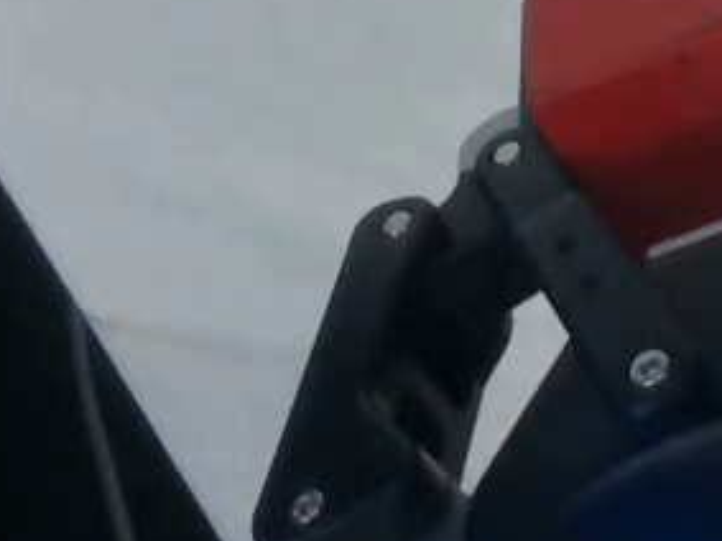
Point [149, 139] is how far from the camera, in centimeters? ~64.1 cm.
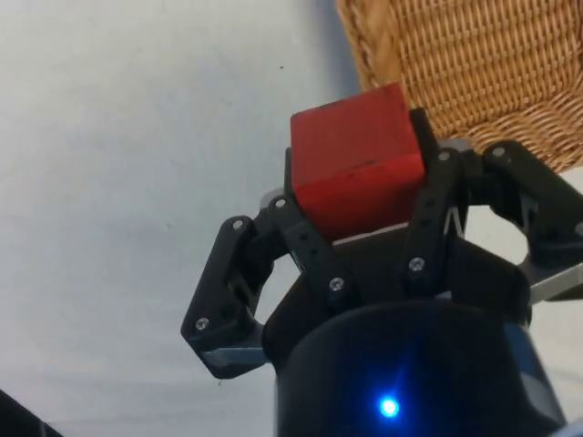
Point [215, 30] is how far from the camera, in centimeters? ~39.1 cm.
